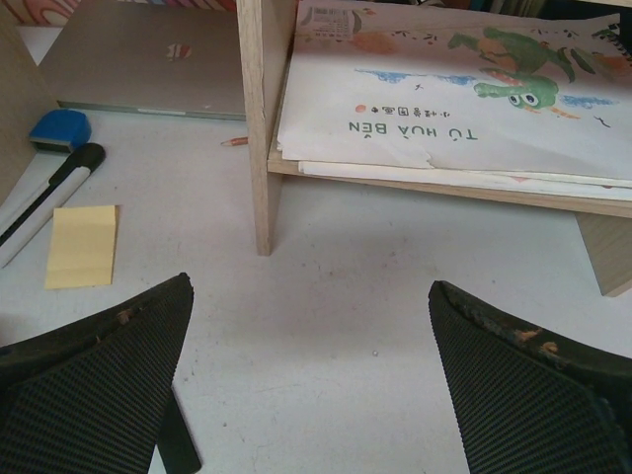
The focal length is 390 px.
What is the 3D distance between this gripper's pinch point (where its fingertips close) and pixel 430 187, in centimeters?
13.9

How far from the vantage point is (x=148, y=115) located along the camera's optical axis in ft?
1.427

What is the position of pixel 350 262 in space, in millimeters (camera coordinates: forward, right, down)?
(358, 32, 19)

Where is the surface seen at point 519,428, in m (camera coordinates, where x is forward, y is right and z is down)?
(0.085, 0.045, 0.041)

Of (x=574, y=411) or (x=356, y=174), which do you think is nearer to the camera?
(x=574, y=411)

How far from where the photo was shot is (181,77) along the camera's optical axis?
45.6 cm

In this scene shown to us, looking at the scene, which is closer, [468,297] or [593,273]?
[468,297]

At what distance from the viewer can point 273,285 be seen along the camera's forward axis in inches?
13.33

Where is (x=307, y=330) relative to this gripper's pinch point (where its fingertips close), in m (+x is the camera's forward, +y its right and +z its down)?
(0.171, -0.005, 0.056)

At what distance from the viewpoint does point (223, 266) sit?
1.131 ft

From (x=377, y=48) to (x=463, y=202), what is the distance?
18.5 cm

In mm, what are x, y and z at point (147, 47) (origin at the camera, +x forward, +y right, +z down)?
(480, -207, -239)

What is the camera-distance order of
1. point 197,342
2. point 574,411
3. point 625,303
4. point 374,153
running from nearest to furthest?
1. point 574,411
2. point 374,153
3. point 197,342
4. point 625,303

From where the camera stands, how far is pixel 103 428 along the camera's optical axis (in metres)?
0.088

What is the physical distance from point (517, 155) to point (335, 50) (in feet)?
0.501

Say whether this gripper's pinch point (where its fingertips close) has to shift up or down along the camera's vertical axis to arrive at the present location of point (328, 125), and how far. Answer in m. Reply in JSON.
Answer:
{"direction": "up", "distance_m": 0.092}

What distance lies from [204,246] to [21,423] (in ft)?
0.969

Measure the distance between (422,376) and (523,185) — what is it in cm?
16.3

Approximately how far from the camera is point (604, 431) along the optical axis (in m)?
0.061

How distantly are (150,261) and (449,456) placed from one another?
11.21 inches

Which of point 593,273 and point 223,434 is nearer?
point 223,434

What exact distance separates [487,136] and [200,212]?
254 mm

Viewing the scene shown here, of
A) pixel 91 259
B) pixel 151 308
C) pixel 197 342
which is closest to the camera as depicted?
pixel 151 308

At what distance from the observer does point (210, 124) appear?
0.435 metres

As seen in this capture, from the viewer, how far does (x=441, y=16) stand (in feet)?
1.095

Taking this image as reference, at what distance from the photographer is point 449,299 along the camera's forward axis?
13.0 centimetres

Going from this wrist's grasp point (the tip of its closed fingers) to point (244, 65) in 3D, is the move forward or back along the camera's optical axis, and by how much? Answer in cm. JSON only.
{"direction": "forward", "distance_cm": 4.3}
